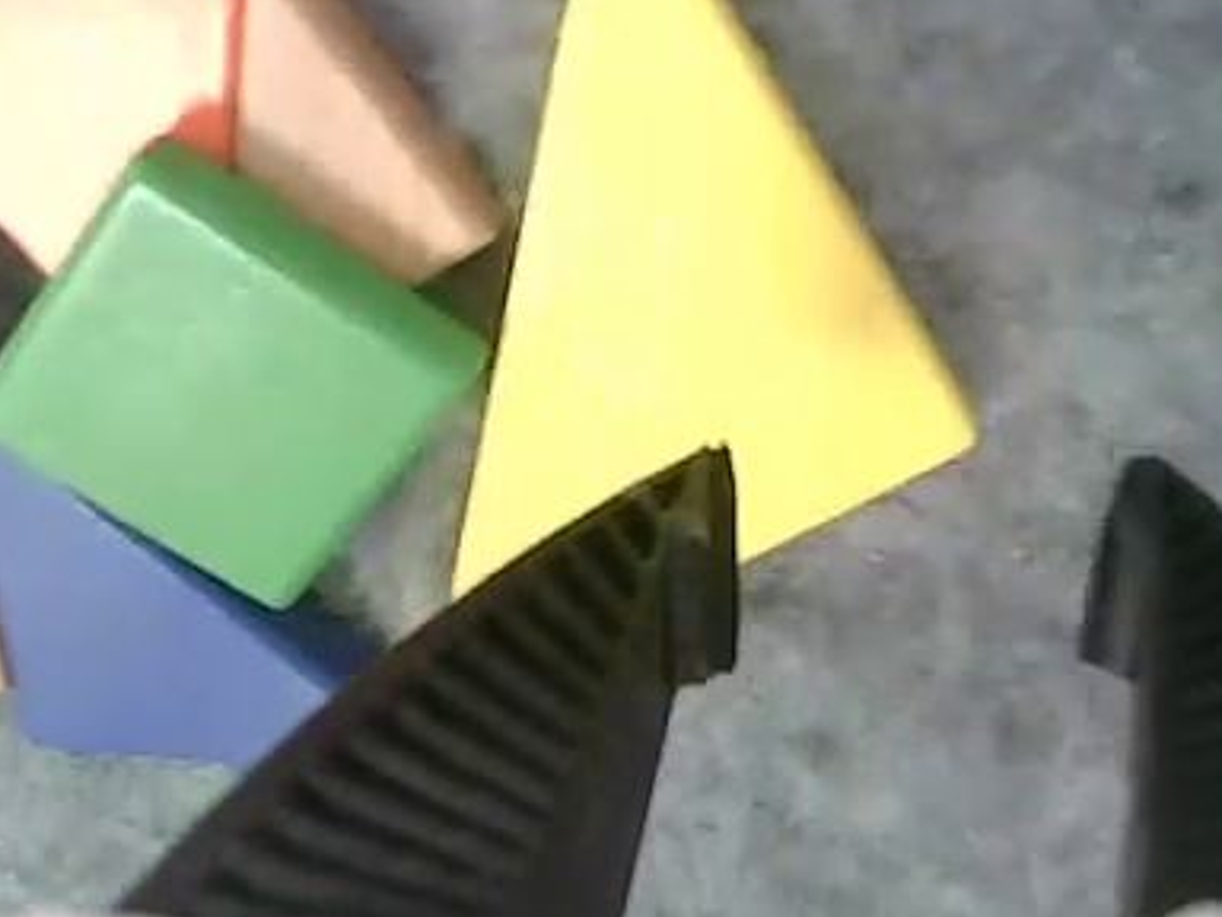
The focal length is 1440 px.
[request] If you walked around to the far side and faced the camera, would the green square be on your right or left relative to the yellow triangle at (x=704, y=297)? Answer in JSON.
[reply] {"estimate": "right"}
[request] Taking x to grow rightward, would the offset dx = x_object - x_centre for the green square be negative or positive? Answer in JSON.
[reply] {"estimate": "negative"}
[request] If the photo were rotated 360 degrees, which side would the wood triangle at (x=338, y=132) end up on, right or left? Answer in JSON.
[reply] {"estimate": "left"}
[request] If you pan a magnifier downward starting at the photo's top edge, which of the green square or the wood triangle at (x=338, y=132) does it pass over first? Answer in JSON.
[reply] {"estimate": "the wood triangle"}
[request] With x counting up from the image's left edge, would assigning the yellow triangle at (x=704, y=297)'s x to the wood triangle at (x=338, y=132) by mistake give an x that is too large or too small? Answer in JSON.
[reply] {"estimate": "too large"}
[request] Reading the image from its top edge downward, does the wood triangle at (x=338, y=132) come before the yellow triangle at (x=704, y=297)? Answer in JSON.
[reply] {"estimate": "yes"}
